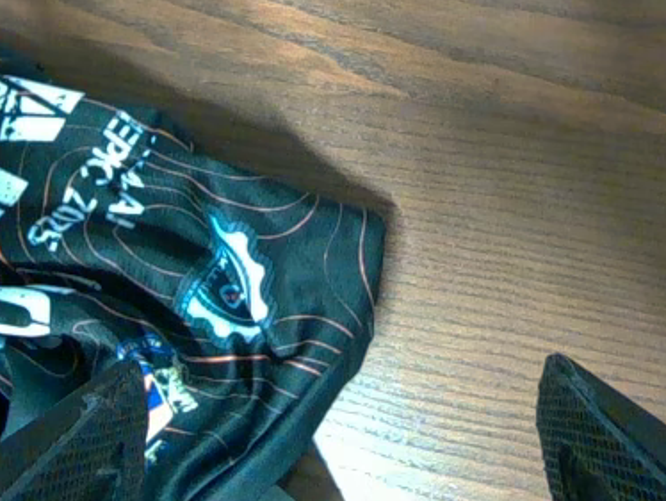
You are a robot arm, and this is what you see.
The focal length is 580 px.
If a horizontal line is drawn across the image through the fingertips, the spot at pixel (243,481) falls below it.
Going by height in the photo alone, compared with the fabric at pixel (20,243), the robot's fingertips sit lower.
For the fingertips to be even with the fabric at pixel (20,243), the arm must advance 4.4 inches.
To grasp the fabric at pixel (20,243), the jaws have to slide left.
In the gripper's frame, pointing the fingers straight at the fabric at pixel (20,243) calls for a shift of 4.6 inches to the left and 1.3 inches down.
